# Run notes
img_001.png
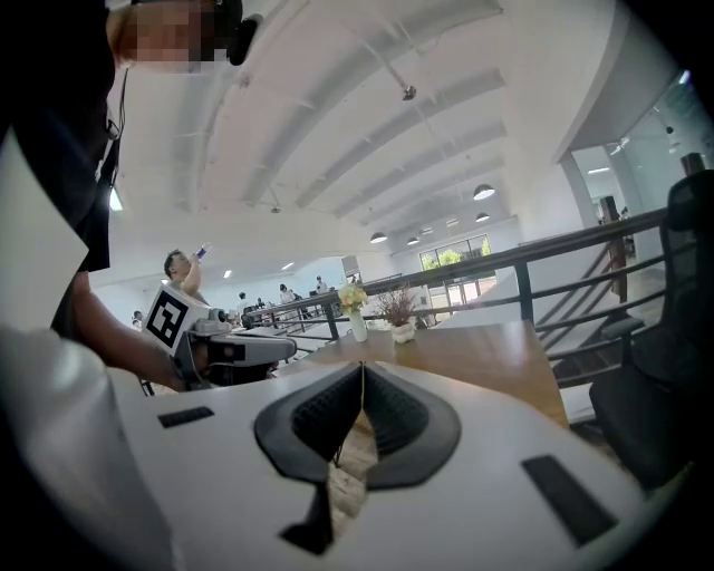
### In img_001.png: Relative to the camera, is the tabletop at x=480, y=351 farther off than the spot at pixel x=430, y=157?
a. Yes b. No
b

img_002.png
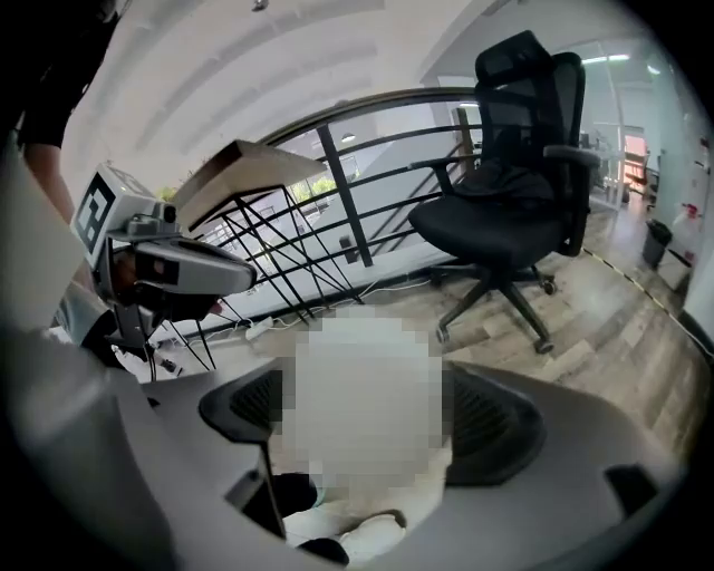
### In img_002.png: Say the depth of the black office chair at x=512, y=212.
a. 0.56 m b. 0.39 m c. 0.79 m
b

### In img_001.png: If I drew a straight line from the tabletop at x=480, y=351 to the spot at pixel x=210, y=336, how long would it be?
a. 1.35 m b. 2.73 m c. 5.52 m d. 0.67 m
d

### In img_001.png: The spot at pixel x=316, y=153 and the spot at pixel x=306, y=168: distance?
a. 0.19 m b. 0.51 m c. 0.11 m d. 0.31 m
b

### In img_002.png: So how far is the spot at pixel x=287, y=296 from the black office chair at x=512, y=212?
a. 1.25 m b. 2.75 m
a

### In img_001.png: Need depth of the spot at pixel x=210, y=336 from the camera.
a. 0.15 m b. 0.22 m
a

